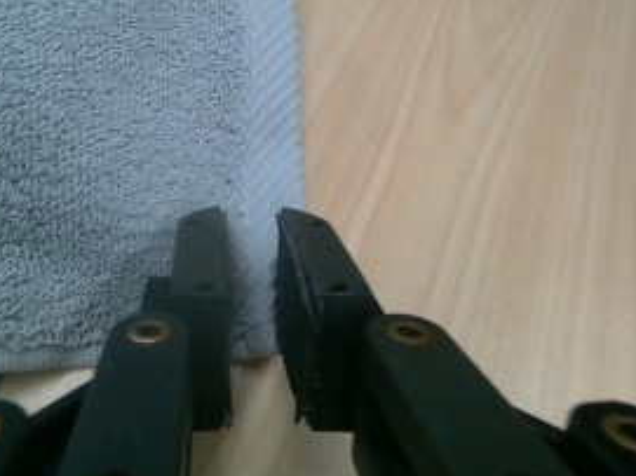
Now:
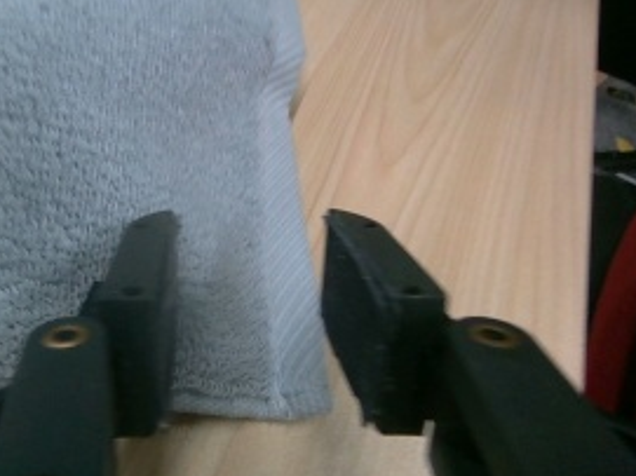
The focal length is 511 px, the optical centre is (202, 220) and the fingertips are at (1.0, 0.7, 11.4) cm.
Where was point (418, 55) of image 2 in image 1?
out of view
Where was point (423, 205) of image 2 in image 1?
[501, 150]
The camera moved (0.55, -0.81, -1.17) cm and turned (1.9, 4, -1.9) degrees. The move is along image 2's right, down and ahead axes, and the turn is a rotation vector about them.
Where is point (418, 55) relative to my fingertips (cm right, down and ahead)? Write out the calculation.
Same point in image 1: out of view, so can't triangulate
Depth by eye ≈ 21.8 cm
Right of the camera = (x - centre x) · depth / focal length = (418 - 202) · 21.8 / 511 = 9.2 cm
Down from the camera = (y - centre y) · depth / focal length = (55 - 220) · 21.8 / 511 = -7.0 cm
From the fingertips = (right, down, depth) - fingertips = (9.2, -7.0, 21.8) - (1.0, 0.7, 11.4) = (8.2, -7.7, 10.4) cm
Would the fingertips close on that exact spot? no
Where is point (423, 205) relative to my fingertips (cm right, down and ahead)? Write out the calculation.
Same point in image 1: (501, 150)
Lens distortion: small
Without the rotation = (501, 150) rotated by (-1.9, -4, 1.9) degrees = (456, 178)
Shift in x = 456 - 423 = 33 px
Pixels from centre = 456 - 202 = 254 px
Depth = (focal length · move right - pixels from centre · move ahead) / shift = (511 · 0.55 - 254 · (-1.17)) / 33 = (281.05 - (-297.18)) / 33 = 578.23 / 33 = 17.5 cm
Right of the camera = (x - centre x) · depth / focal length = (423 - 202) · 17.5 / 511 = 7.6 cm
Down from the camera = (y - centre y) · depth / focal length = (205 - 220) · 17.5 / 511 = -0.5 cm
From the fingertips = (right, down, depth) - fingertips = (7.6, -0.5, 17.5) - (1.0, 0.7, 11.4) = (6.6, -1.2, 6.1) cm
Would the fingertips close on that exact spot? no
